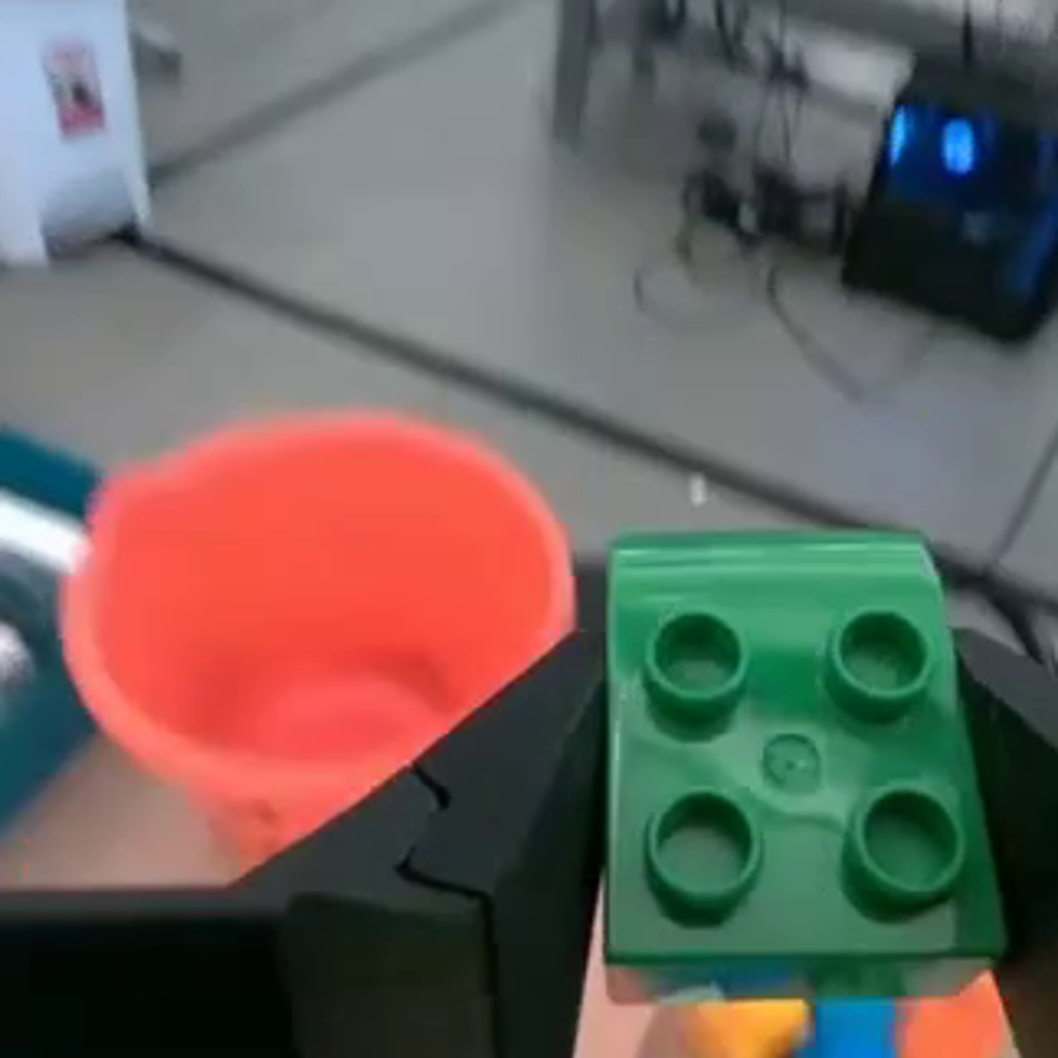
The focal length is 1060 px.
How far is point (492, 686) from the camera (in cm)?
42.4
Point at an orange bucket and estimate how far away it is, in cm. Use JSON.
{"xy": [316, 633], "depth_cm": 46.9}
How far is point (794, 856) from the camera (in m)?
0.088
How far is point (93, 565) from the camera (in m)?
0.355
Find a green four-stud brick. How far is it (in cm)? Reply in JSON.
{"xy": [781, 682], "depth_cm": 9.6}
